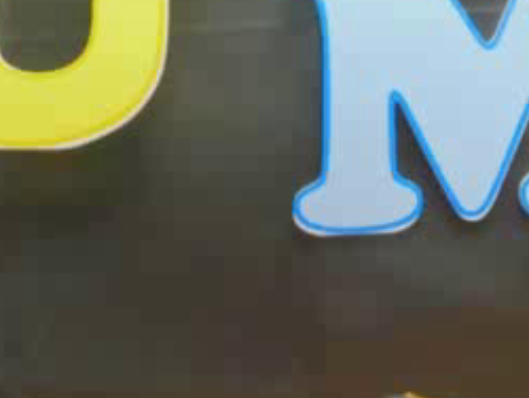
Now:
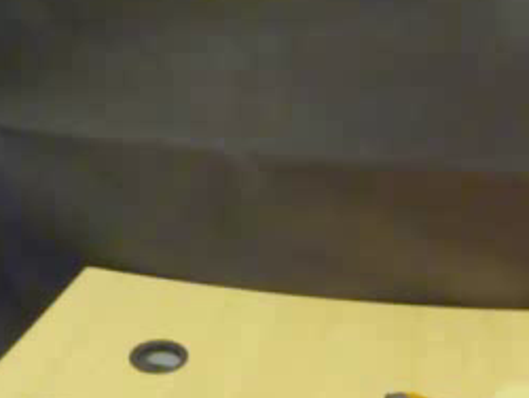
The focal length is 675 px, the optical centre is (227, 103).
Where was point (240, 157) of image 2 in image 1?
[7, 383]
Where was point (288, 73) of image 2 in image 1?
[43, 305]
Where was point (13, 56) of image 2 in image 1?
out of view
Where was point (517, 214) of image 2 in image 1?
out of view
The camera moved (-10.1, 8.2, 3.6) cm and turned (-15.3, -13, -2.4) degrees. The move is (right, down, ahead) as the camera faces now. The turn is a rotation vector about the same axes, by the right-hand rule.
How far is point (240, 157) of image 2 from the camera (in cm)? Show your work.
Same point in image 1: (7, 383)
Lens distortion: too large to triangulate
Depth by eye ≈ 71.2 cm
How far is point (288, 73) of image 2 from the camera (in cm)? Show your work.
Same point in image 1: (43, 305)
Lens distortion: too large to triangulate
Depth by eye ≈ 67.7 cm
